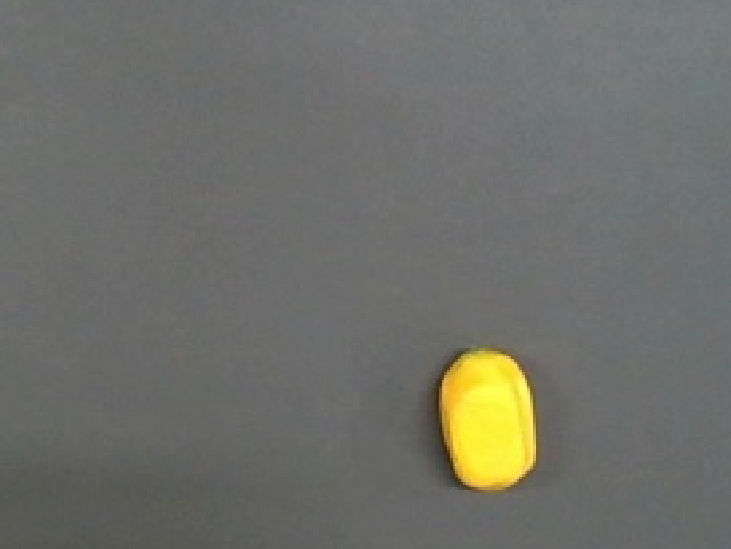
> how far away is the point at (89, 373) from the camera in this shot
(in millimetres) Say it as you would aloud.
Six hundred two millimetres
> how far away is the point at (539, 266) from the camera in this shot
(in millimetres) Say it as you would aloud.
Five hundred ninety-nine millimetres
> how far away is the point at (73, 504) from the camera in this shot
(in millimetres) Say it as you would aloud.
Six hundred eleven millimetres
